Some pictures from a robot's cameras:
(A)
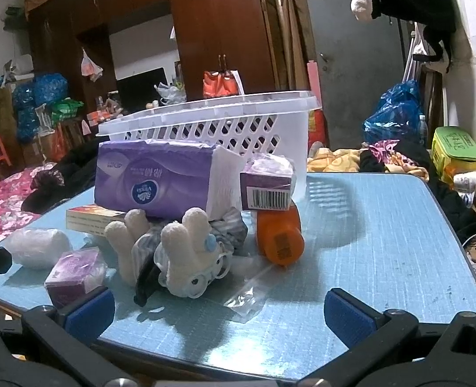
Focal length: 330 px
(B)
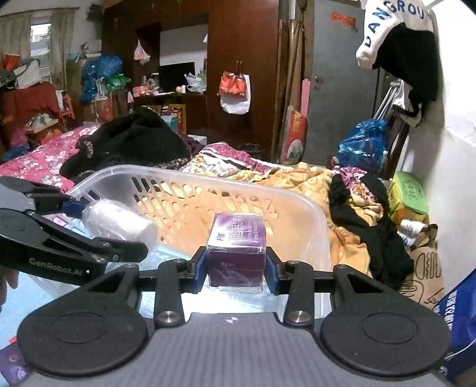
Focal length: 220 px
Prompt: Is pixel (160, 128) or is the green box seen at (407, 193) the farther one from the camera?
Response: The farther one is pixel (160, 128).

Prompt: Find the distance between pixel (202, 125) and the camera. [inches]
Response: Pixel (202, 125) sits about 98.7 in away.

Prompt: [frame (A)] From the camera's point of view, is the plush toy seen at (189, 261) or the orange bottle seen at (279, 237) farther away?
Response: The orange bottle, I'd say.

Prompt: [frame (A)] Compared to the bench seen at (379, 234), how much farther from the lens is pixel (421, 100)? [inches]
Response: About 49.8 in further away.

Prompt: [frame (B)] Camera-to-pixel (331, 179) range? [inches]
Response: It's roughly 39.7 in from the lens.

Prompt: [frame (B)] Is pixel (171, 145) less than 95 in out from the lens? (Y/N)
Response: Y

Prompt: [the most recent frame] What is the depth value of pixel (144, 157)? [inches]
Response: About 45.3 in.

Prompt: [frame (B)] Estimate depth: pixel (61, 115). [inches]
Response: 88.5 in, roughly.

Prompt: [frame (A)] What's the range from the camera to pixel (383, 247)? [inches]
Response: It's roughly 11.4 in from the lens.

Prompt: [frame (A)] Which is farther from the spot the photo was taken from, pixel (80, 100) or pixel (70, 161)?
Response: My answer is pixel (80, 100).

